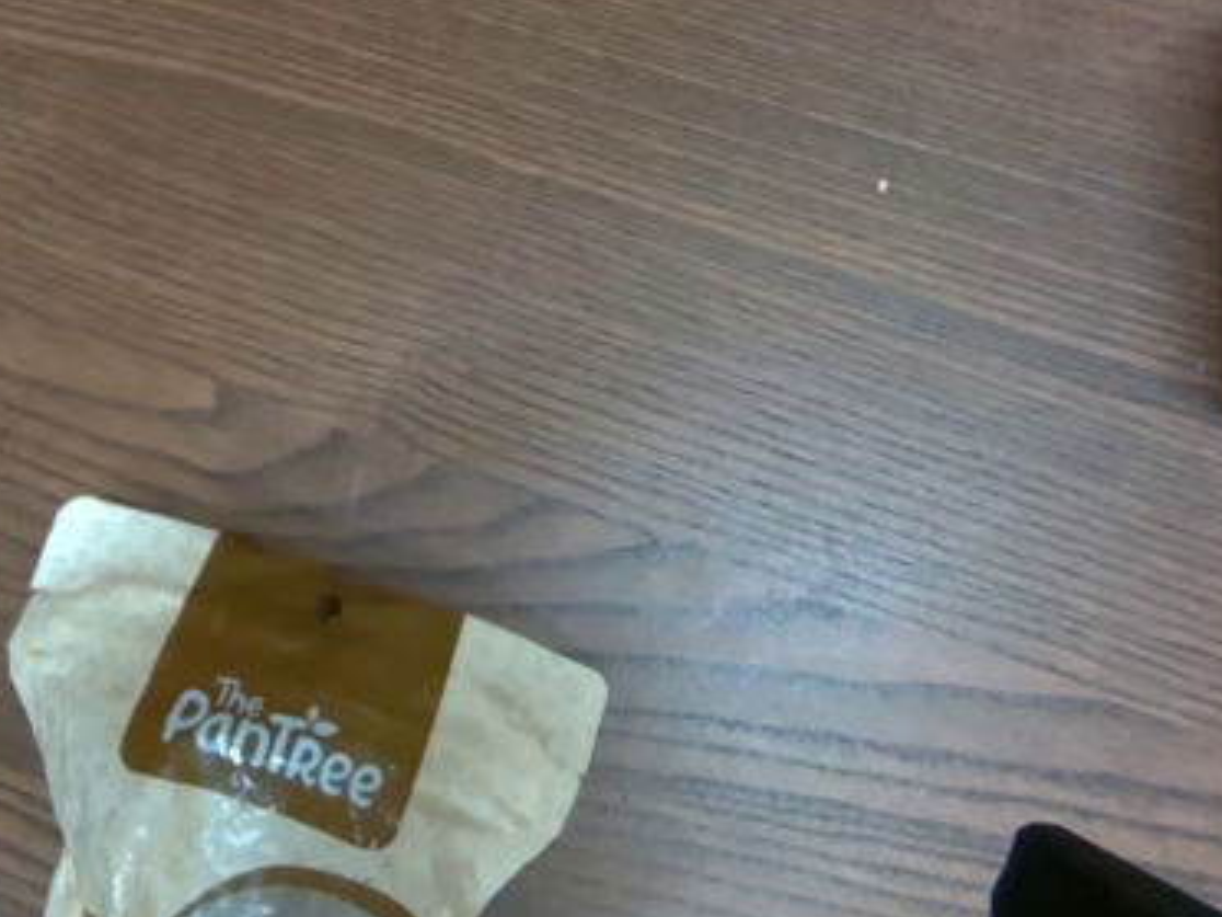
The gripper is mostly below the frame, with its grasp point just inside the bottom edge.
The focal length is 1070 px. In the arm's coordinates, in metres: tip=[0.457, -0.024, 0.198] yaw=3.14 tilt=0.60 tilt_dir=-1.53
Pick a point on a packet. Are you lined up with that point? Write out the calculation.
Packet: pixel (316, 741)
Spot straight below the gripper: (490, 730)
Gap right in the picture ≈ -0.041 m
Gap up in the picture ≈ -0.002 m
Picture right, in the arm's axes = (cos(yaw), sin(yaw)) = (cos(3.14), sin(3.14)) = (-1.000, 0.002)
Picture up, in the arm's axes = (-sin(yaw), cos(yaw)) = (-0.002, -1.000)
Move = gap right × picture right + gap up × picture up = -0.041 × (-1.000, 0.002) + (-0.002) × (-0.002, -1.000) = (0.041, 0.002) m
New position = tip + move = (0.457, -0.024) + (0.041, 0.002) = (0.498, -0.022) m
Length of the move = √(0.041² + 0.002²) = 0.041 m
Lined up (within 0.02 m)? 0.041 ≥ 0.02, so no
